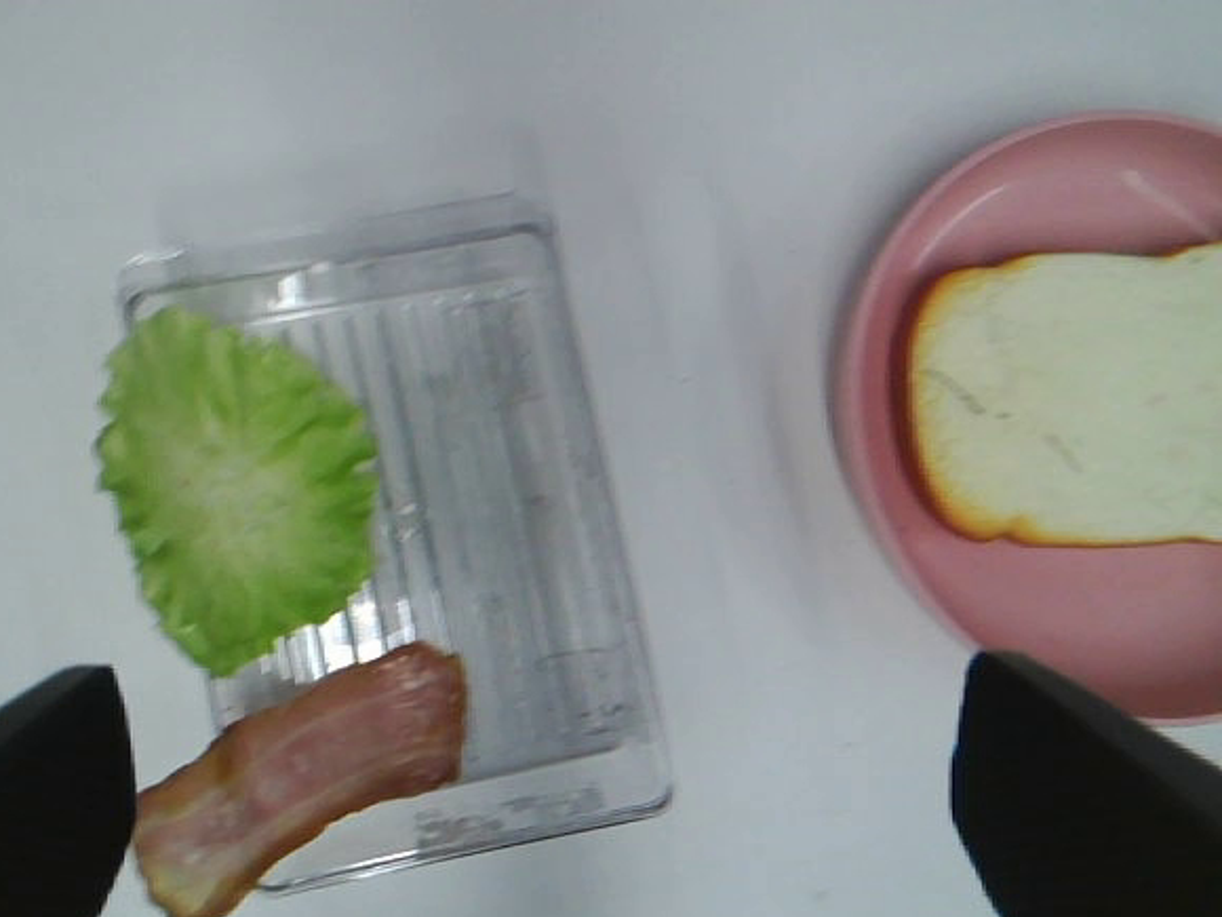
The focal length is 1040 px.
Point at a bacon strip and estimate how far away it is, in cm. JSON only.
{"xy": [371, 736], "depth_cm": 35.2}
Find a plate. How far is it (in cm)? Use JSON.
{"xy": [1126, 620], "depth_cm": 37.1}
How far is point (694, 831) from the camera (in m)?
0.366
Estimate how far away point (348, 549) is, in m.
0.355
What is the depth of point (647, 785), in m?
0.366
